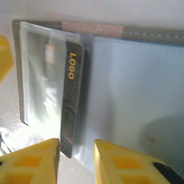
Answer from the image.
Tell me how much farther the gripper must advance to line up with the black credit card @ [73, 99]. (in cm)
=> 2.1cm.
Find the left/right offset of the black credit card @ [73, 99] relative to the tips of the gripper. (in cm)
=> 0.2cm left.
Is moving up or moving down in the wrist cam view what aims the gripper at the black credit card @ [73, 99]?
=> Up.
